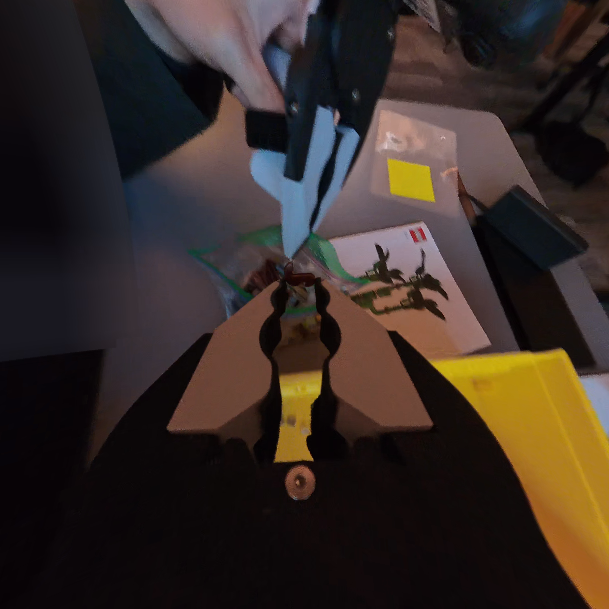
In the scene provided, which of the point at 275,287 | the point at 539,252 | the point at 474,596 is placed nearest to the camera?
the point at 474,596

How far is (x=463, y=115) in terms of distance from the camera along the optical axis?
1.720 feet

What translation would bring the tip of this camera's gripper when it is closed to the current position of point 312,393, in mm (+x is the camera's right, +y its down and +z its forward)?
(10, 109, 122)

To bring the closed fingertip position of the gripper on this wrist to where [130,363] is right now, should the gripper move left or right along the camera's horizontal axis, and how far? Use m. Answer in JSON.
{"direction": "left", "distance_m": 0.176}

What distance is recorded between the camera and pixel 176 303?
11.44 inches

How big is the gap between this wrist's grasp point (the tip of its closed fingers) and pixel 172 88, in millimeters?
192

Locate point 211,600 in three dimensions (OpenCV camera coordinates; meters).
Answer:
(-0.014, 0.043, 0.037)

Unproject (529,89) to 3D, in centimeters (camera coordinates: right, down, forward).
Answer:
(182.0, -174.0, 206.9)

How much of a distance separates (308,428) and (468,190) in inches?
18.36

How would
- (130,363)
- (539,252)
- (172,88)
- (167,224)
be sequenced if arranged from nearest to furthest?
(172,88) → (130,363) → (167,224) → (539,252)

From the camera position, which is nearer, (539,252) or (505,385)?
(505,385)

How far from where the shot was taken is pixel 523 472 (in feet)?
0.852

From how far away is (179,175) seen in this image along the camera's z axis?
0.355 m

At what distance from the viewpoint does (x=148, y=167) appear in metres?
0.351

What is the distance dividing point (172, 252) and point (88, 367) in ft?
0.485

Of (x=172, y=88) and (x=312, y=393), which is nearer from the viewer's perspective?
(x=172, y=88)

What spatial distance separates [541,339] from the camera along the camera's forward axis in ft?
1.161

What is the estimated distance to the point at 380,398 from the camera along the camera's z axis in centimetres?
7.1

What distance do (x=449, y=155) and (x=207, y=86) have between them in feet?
1.451

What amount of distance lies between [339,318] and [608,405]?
45.5 cm

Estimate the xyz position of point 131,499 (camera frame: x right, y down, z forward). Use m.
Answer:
(-0.035, 0.039, 0.051)

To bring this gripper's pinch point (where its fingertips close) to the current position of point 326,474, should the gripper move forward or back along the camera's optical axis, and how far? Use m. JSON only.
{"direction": "back", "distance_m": 0.102}

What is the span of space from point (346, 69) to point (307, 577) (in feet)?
0.655

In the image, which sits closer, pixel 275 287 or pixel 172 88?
pixel 275 287

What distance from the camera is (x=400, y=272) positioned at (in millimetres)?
355

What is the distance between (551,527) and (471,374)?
0.144 m

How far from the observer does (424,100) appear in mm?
1788
